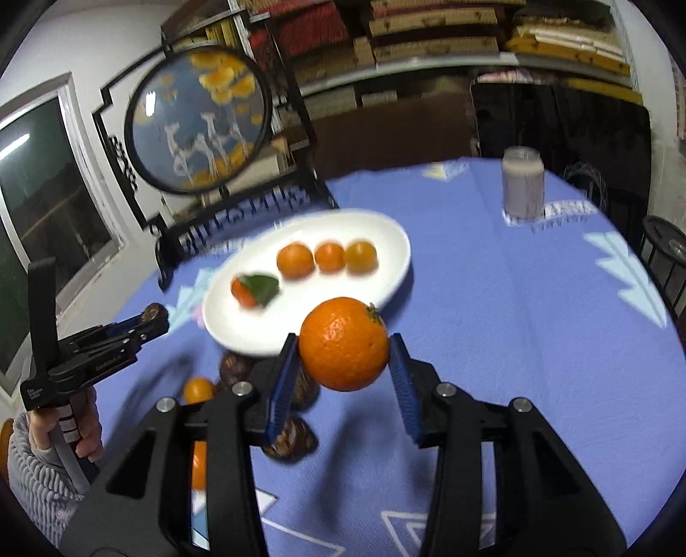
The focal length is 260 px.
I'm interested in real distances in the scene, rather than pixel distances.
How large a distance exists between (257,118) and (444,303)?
42.8 centimetres

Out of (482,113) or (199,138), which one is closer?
(199,138)

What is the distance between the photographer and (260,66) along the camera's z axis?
13.70 inches

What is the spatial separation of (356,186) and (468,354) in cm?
44.4

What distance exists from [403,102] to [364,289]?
0.96 meters

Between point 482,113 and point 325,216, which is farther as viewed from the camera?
point 482,113

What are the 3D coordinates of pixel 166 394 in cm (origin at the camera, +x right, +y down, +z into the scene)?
(-20.6, 14.2, 23.0)

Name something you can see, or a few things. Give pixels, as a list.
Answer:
- plate [240, 339]

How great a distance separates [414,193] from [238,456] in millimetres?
469

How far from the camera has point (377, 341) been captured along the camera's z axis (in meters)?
0.11

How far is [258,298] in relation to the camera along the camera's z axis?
11.21 inches

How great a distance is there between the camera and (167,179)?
407mm

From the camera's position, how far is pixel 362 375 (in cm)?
10.5

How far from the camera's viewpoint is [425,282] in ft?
0.88

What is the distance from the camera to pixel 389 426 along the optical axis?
0.534ft

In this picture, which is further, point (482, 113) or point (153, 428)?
point (482, 113)

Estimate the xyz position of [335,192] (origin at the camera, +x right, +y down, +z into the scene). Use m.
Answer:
(-0.018, -0.174, 0.557)

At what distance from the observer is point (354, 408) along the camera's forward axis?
0.598 feet
